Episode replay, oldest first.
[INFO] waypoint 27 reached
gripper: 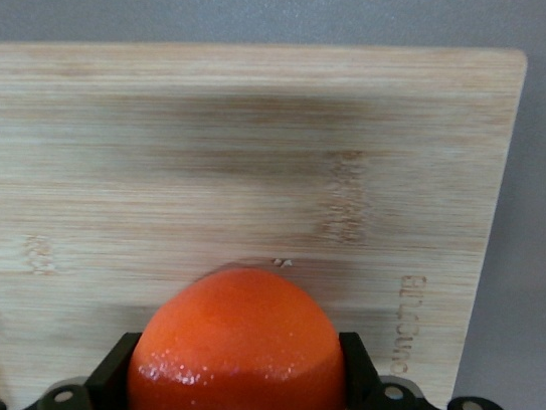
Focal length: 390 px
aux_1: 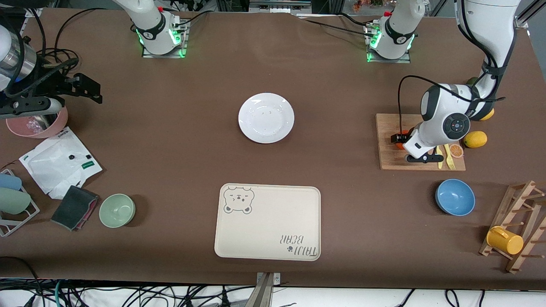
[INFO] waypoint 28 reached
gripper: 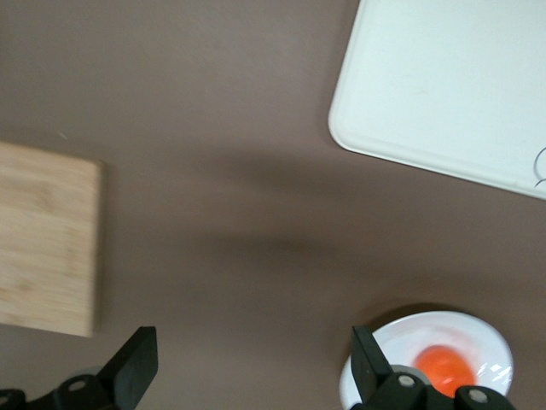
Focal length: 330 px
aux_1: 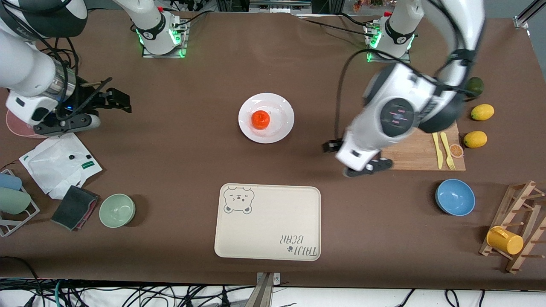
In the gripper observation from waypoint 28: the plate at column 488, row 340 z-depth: 43.3 centimeters
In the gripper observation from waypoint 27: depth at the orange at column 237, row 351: 11.4 centimeters
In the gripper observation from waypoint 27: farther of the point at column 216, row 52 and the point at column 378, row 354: The point at column 378, row 354
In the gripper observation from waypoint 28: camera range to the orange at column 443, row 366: 42.8 centimeters
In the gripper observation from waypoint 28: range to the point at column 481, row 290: 43.8 centimeters
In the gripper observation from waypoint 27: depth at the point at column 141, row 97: 13.4 centimeters
